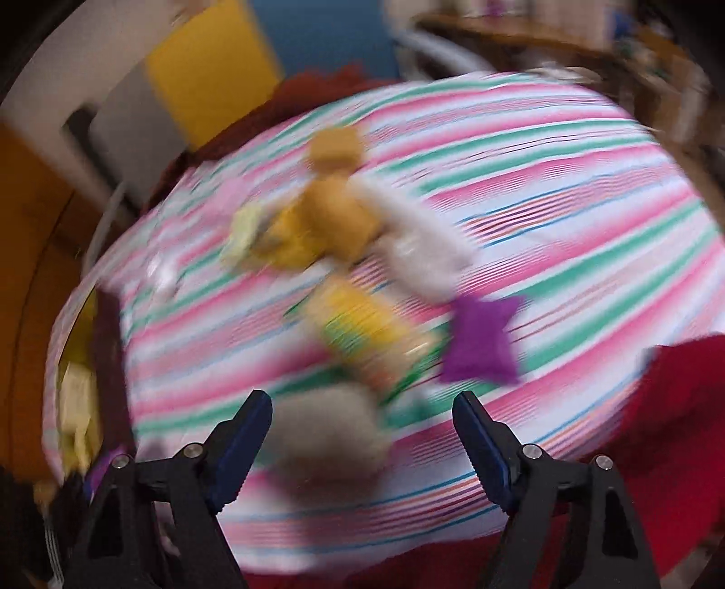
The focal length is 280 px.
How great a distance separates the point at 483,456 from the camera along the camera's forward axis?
0.079m

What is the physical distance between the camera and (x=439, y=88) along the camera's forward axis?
0.291 metres

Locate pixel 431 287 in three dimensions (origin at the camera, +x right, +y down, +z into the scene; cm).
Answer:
(4.4, -2.0, 17.3)

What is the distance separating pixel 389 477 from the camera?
164 mm

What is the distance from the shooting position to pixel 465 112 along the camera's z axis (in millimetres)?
271

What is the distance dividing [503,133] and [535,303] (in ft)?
0.726

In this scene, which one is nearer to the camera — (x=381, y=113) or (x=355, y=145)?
(x=355, y=145)

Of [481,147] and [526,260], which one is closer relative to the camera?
[526,260]

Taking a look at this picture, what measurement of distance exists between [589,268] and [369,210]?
0.618ft

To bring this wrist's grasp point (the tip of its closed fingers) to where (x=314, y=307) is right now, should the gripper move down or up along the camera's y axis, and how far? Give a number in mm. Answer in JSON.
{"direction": "up", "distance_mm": 45}

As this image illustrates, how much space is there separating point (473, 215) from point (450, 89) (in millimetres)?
257

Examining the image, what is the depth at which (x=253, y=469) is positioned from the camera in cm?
18.8

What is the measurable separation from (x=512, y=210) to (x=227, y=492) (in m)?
0.273

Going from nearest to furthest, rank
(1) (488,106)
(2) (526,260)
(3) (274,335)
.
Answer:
(2) (526,260) → (3) (274,335) → (1) (488,106)

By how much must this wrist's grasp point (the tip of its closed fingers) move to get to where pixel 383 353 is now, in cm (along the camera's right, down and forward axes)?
(1.3, -1.4, 4.8)

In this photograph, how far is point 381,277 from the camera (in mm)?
220

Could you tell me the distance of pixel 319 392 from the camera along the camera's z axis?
168mm

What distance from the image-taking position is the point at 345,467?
0.470 feet

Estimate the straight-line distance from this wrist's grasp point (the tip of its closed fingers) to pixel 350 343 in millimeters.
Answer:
59

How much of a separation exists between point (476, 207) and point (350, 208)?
0.394 feet

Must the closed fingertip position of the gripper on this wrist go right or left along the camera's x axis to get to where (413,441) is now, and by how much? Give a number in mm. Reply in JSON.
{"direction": "right", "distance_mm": 33}

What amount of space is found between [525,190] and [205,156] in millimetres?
694

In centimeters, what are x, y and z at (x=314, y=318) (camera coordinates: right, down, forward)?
(-3.4, 0.0, 20.3)

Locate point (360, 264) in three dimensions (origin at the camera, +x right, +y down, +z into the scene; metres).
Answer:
(-0.001, -0.045, 0.229)

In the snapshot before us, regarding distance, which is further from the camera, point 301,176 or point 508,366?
point 301,176

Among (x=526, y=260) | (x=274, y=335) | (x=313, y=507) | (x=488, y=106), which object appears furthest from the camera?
(x=488, y=106)

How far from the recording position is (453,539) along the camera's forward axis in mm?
135
